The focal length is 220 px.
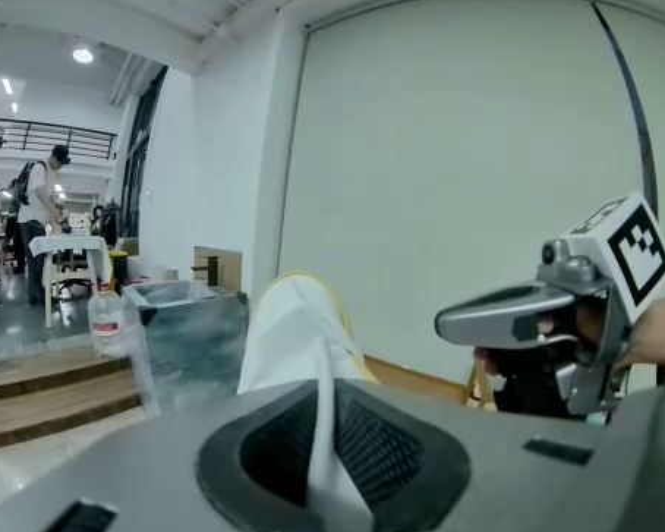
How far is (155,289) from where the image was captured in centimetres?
105.2

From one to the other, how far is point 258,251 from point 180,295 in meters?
0.60

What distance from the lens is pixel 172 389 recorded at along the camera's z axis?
0.76 metres

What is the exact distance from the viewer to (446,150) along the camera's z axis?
811 millimetres

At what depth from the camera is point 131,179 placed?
361.9cm

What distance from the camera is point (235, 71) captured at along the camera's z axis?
1208mm

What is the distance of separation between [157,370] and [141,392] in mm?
514

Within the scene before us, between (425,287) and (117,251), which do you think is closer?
(425,287)

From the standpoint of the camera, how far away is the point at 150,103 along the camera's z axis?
3335 mm

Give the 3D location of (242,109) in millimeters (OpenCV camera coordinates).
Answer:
(-551, -982, 1146)

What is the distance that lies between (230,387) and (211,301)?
1.728ft

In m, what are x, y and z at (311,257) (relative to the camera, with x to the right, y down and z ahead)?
(-0.110, -0.046, 1.144)

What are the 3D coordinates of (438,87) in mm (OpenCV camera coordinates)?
(487, -804, 788)

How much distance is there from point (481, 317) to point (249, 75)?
1731mm

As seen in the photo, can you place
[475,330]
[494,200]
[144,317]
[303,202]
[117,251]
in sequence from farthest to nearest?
[117,251]
[303,202]
[494,200]
[144,317]
[475,330]

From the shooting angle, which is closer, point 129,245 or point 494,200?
point 494,200

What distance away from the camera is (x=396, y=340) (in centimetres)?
95.3

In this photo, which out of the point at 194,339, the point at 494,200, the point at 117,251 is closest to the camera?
the point at 494,200

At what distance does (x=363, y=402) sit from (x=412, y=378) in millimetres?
778

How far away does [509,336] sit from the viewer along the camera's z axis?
0.442 feet

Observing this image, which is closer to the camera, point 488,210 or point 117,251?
point 488,210

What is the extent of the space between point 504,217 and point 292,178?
3.437ft

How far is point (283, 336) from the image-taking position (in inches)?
5.71
